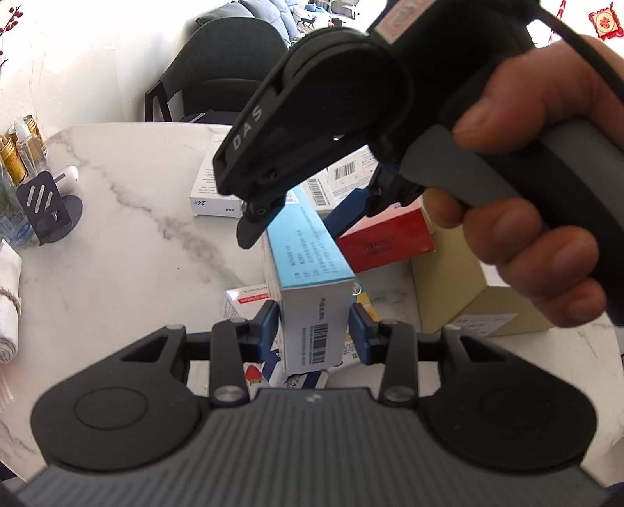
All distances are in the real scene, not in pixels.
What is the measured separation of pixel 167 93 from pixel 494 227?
108.7cm

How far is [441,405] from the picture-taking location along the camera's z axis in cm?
5.3

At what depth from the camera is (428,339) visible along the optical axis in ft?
0.32

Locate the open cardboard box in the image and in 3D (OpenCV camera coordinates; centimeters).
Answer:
(460, 289), at (12.5, 4.1, 22.2)

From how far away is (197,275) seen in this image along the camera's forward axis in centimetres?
28.6

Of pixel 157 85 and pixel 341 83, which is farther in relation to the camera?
pixel 157 85

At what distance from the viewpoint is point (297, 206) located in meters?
0.20

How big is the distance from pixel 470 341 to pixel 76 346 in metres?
0.33

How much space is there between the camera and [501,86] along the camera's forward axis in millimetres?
59

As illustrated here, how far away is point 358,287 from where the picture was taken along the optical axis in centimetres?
28.5

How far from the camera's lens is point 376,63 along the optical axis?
79 mm

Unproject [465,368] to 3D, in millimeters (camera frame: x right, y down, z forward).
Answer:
(41, 35, 66)

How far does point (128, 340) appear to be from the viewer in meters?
0.23

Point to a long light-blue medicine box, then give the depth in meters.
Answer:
(316, 273), 0.134 meters

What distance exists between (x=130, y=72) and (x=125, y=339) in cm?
80.8

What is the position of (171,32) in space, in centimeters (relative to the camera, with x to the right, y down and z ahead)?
(-52.5, -76.8, 76.3)

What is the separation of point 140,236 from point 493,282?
363 millimetres

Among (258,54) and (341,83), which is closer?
(341,83)

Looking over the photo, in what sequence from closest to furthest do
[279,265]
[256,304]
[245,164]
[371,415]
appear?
1. [371,415]
2. [245,164]
3. [279,265]
4. [256,304]
